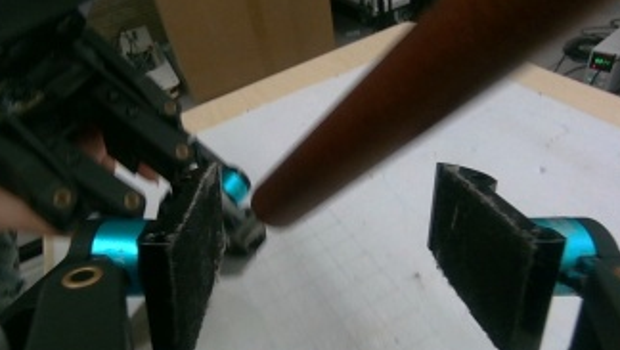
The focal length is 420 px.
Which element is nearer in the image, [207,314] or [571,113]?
[207,314]

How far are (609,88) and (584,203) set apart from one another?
141.3 centimetres

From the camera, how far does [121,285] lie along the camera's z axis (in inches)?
2.44

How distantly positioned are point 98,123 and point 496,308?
0.542 feet

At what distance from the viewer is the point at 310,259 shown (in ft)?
1.077

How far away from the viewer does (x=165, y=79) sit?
1.952 metres

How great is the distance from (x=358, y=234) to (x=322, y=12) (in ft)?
5.913

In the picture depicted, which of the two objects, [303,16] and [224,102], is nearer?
[224,102]

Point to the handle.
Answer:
(456, 56)

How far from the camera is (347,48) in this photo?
2.070 feet

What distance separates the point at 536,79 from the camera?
0.472m

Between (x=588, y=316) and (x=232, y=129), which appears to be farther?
(x=232, y=129)

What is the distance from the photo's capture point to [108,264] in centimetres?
6.6

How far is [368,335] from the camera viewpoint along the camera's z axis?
0.273 meters

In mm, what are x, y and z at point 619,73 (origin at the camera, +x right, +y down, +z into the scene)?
(1028, -338, 1447)

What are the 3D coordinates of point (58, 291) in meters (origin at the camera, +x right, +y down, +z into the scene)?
(-0.037, 0.017, 0.059)

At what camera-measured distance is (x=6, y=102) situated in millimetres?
137

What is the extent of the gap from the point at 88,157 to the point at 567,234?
142 mm
